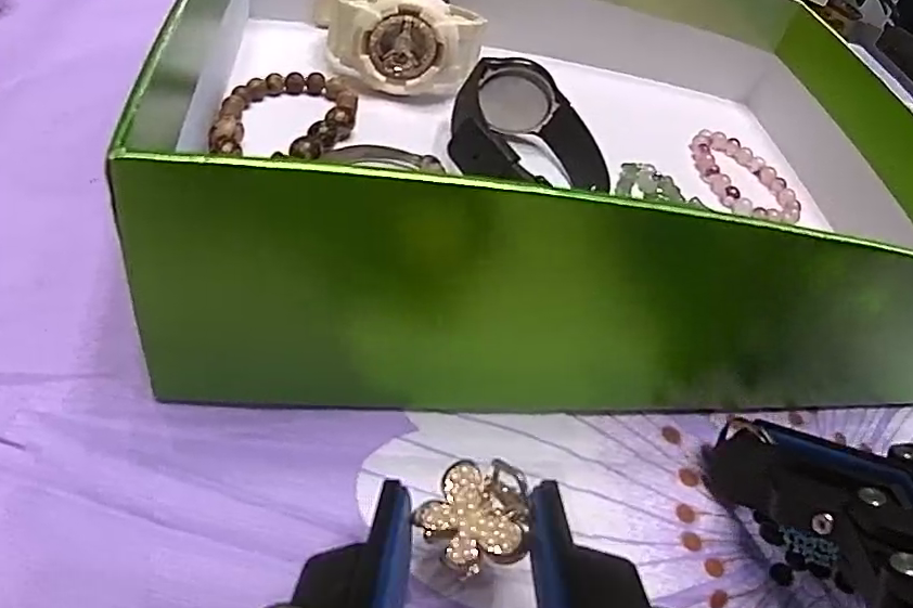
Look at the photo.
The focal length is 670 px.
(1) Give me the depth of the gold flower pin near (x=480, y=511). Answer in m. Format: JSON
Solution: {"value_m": 0.121}
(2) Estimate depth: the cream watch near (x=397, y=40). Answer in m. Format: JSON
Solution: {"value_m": 0.235}
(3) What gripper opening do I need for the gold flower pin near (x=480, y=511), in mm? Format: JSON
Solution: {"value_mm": 19}
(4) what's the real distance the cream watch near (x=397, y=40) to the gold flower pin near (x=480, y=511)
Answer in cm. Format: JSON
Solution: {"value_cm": 18.6}
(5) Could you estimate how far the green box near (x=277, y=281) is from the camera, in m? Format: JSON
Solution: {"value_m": 0.121}
